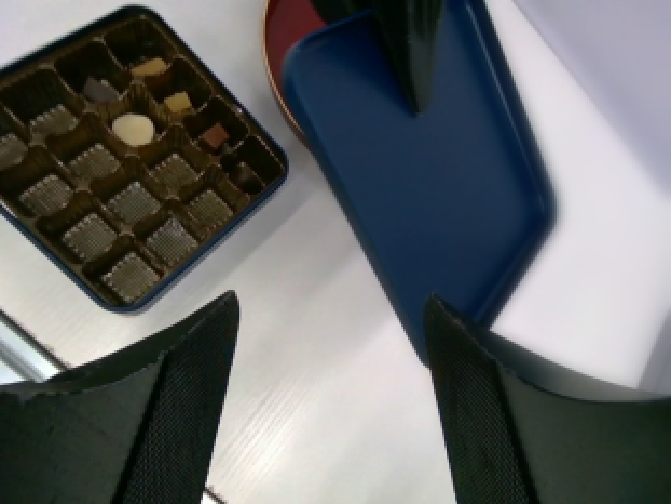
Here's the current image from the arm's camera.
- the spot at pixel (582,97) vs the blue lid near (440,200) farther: The spot at pixel (582,97).
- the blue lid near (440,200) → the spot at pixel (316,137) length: 9.3 cm.
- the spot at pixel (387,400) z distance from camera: 40.1 cm.
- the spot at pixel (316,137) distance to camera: 17.7 cm.
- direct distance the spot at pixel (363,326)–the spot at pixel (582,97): 49.7 cm.
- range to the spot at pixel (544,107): 56.8 cm.
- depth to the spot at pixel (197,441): 10.4 cm.
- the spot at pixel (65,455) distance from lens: 5.7 cm.
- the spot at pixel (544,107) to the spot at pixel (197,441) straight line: 61.9 cm.
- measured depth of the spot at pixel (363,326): 40.6 cm.
